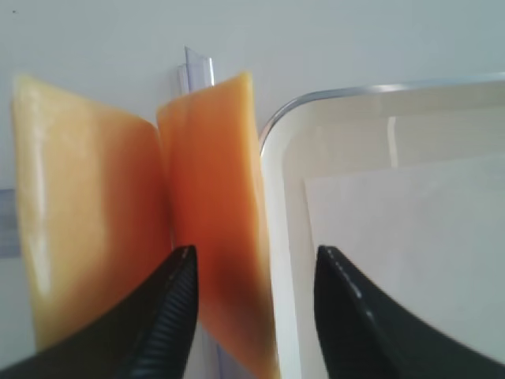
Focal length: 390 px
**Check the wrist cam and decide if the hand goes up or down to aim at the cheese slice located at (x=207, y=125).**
Up

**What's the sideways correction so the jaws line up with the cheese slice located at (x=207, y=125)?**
Left: 1.4cm

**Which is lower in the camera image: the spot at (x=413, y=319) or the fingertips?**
The spot at (x=413, y=319)

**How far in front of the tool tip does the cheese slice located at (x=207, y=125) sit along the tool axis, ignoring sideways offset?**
Roughly 0.9cm

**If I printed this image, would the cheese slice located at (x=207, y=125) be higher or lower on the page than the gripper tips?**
Higher

